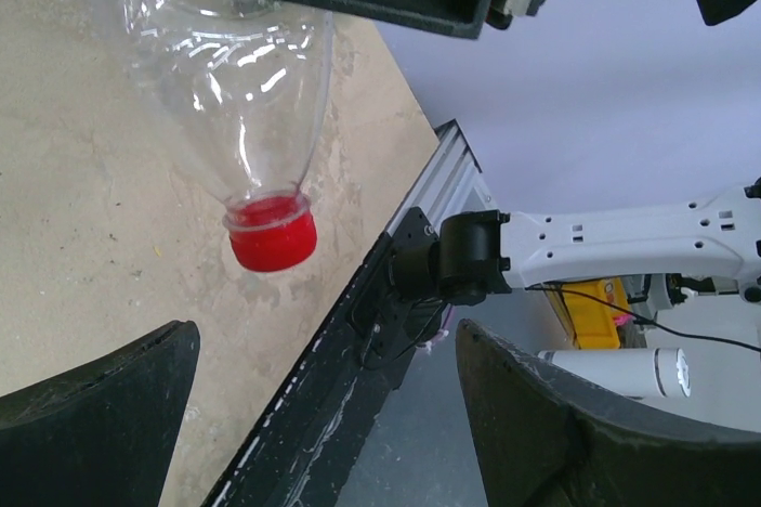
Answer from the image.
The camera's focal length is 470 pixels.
### if the hand moves 0.11 m straight ahead, does it still fall short of the red-labelled bottle
no

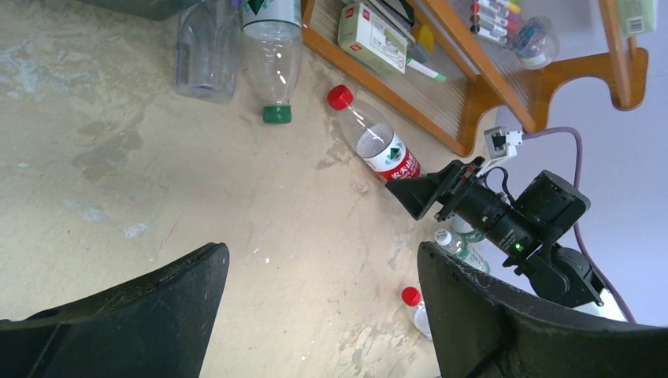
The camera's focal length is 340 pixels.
### if the hand moves 0.52 m straight ahead, does it still fall short of the red-labelled bottle @ x=372, y=138
no

